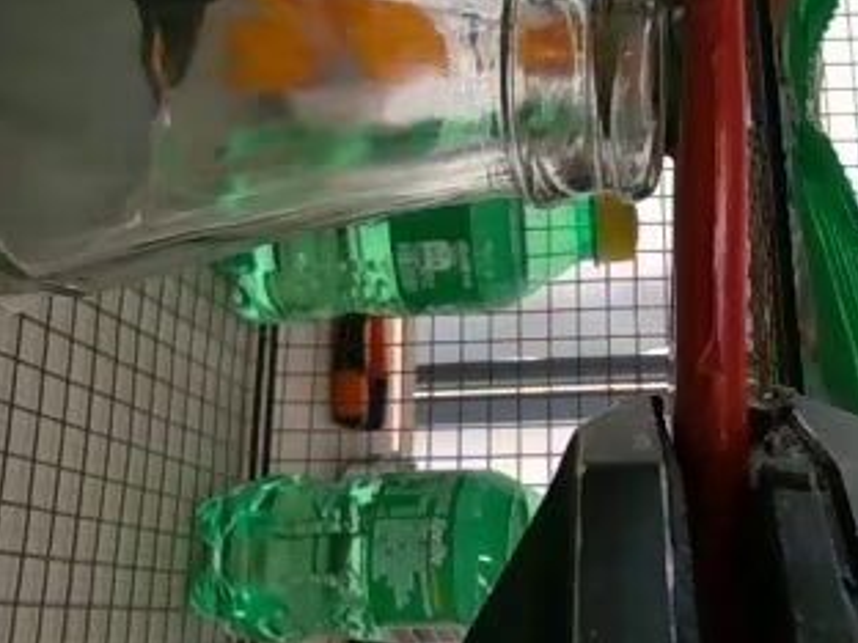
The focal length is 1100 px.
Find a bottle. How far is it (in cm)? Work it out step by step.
Location: (394, 559)
Edge pixels: (360, 477), (363, 639)
Apparent size = √((363 − 360)² + (639 − 477)²) = 162 px
True size ≈ 5.5 cm
Distance from the camera = focal length × true size / apparent size = 1100 × 5.5 / 162 = 37.3 cm
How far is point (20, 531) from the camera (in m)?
0.27
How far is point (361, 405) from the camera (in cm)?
53.3
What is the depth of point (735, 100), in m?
0.09
